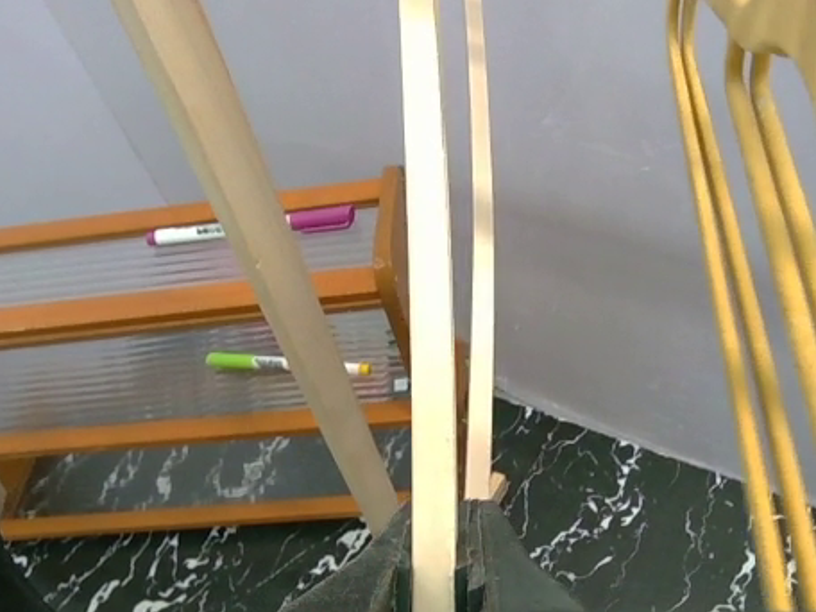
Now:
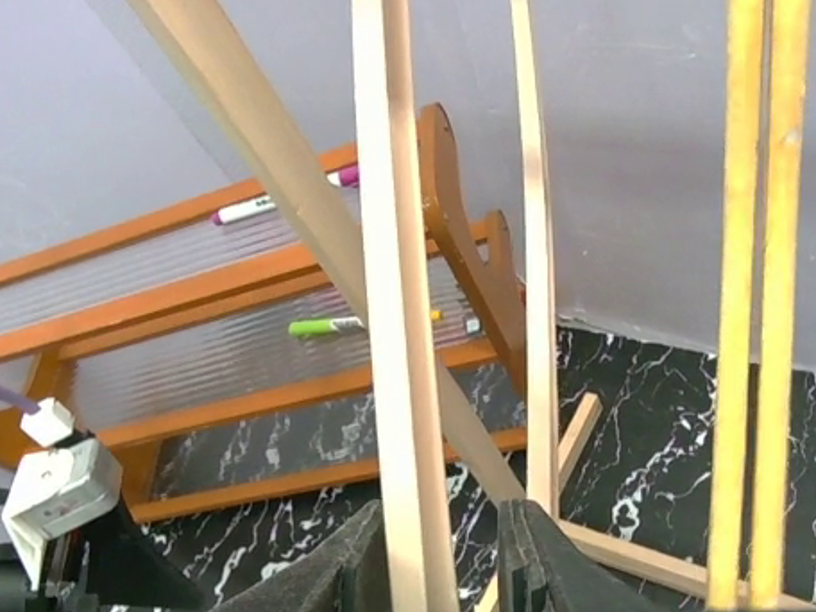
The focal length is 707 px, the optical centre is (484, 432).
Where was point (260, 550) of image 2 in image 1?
[135, 585]
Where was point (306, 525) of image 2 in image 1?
[192, 563]
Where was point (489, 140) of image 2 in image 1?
hidden
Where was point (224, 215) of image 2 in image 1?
[159, 237]
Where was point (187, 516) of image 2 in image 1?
[56, 539]
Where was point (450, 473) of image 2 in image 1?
[355, 527]
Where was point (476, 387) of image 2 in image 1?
[390, 442]
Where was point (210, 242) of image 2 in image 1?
[139, 261]
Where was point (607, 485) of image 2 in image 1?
hidden
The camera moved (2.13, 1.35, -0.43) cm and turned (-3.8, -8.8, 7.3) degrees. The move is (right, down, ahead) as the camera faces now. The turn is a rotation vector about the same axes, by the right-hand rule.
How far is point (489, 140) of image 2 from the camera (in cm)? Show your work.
Match in image 1: hidden, so can't triangulate
Depth ≈ 57.8 cm
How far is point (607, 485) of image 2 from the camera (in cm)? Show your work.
Match in image 1: hidden, so can't triangulate
Depth ≈ 62.0 cm
